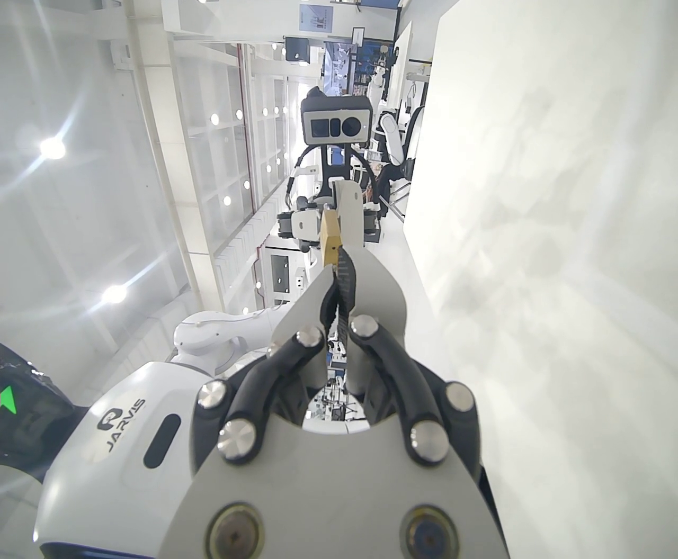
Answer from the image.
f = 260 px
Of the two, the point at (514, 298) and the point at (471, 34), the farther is the point at (471, 34).
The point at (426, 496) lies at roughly 2 inches from the camera.
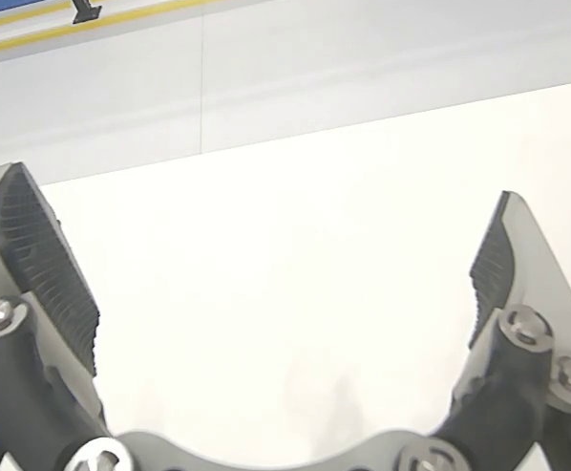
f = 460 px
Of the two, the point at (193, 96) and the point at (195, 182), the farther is the point at (193, 96).
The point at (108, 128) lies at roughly 61 inches from the camera.
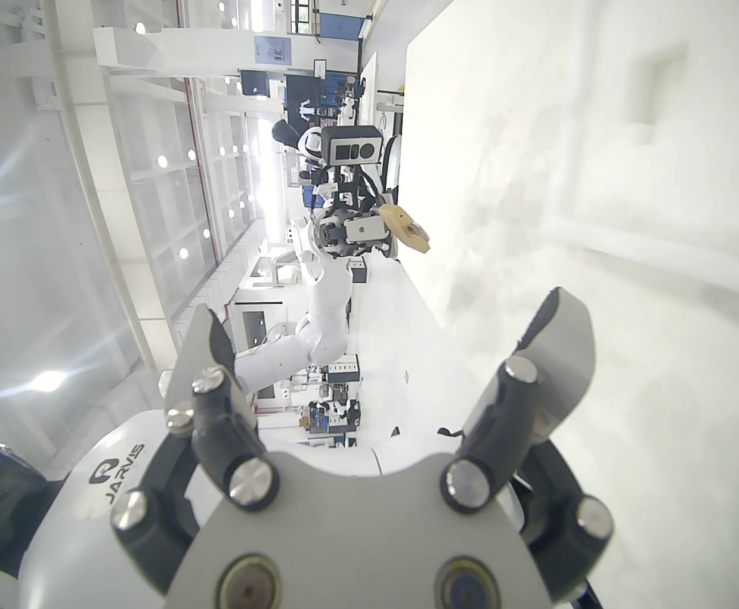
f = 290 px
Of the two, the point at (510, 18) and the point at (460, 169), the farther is the point at (460, 169).
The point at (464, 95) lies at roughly 18 inches from the camera.
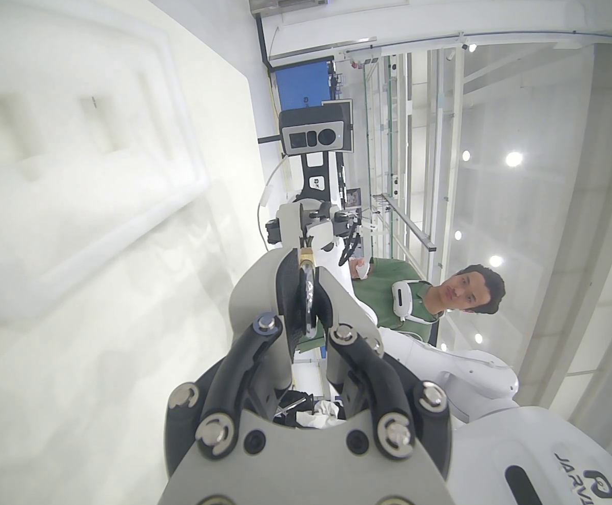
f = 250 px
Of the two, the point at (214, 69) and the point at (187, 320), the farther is the point at (214, 69).
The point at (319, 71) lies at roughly 140 inches from the camera.
